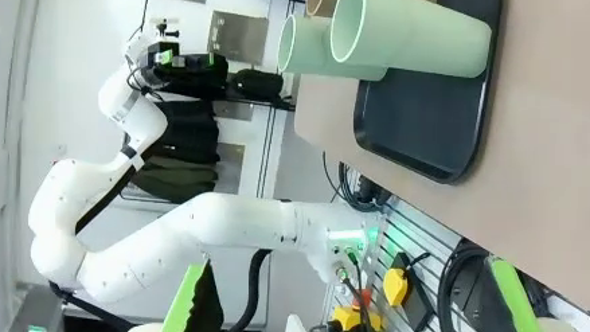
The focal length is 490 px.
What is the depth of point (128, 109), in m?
1.050
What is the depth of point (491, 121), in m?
0.494
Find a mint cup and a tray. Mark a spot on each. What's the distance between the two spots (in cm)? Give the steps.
Mint cup: at (383, 27), depth ≈ 44.1 cm
Tray: at (422, 121), depth ≈ 62.2 cm
Difference in the image plane ≈ 10.6 cm
Depth difference = 62.2 − 44.1 = 18.1 cm
Straight-line distance = √(difference in the image plane² + depth difference²) = √(10.6² + 18.1²) = 21.0 cm
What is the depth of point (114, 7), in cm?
389.4
